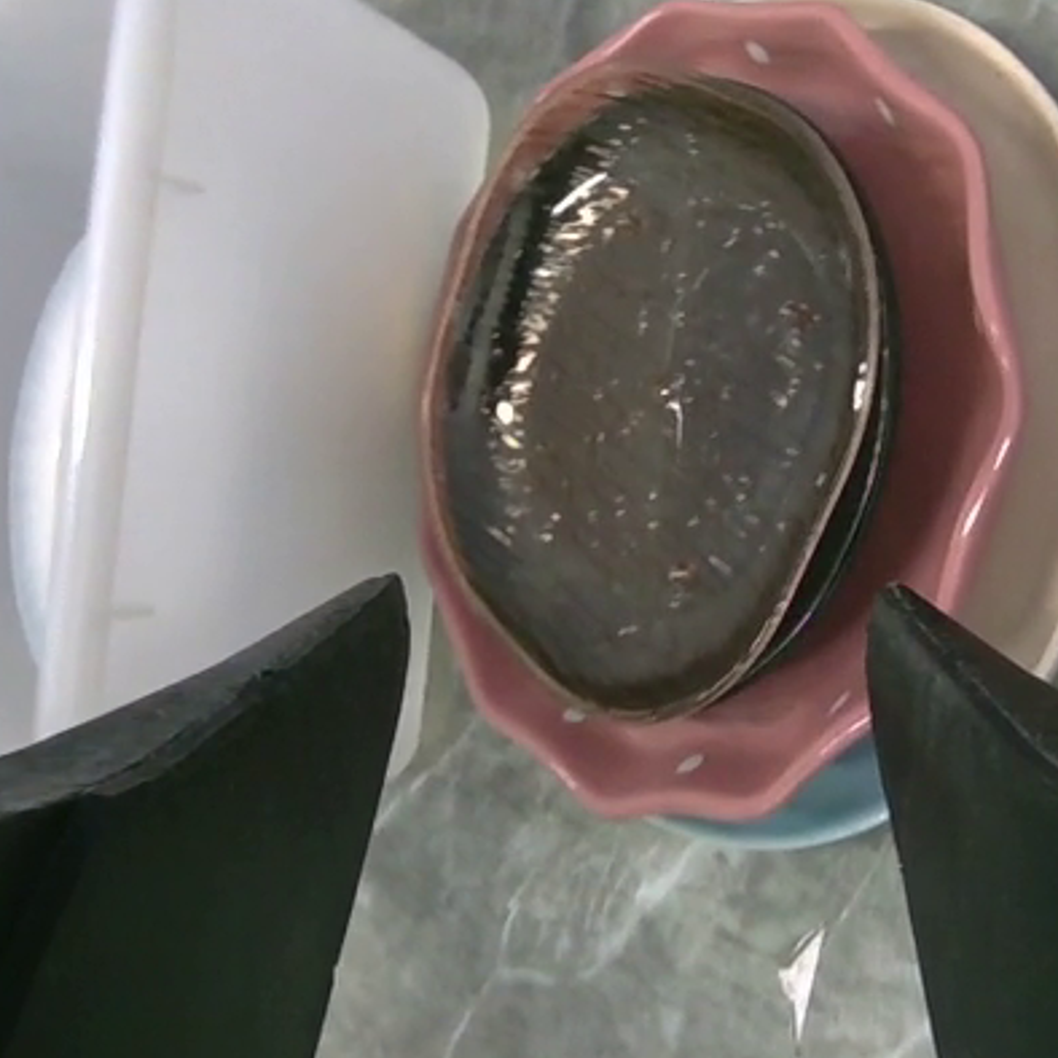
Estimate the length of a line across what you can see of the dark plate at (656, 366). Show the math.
Physical size ≈ 14.5 cm
Edges: (591, 704), (715, 83)
Apparent size = √((715 - 591)² + (704 - 83)²) = 633 px
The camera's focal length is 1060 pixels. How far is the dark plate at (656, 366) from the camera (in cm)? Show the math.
Depth = focal length · physical size / apparent size = 1060 · 14.5 / 633 = 24.3 cm
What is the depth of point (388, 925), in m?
0.379
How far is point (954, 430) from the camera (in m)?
0.200
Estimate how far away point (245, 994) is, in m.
0.093
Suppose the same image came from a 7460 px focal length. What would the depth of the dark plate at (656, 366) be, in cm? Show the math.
Depth = focal length · physical size / apparent size = 7460 · 14.5 / 633 = 170.9 cm
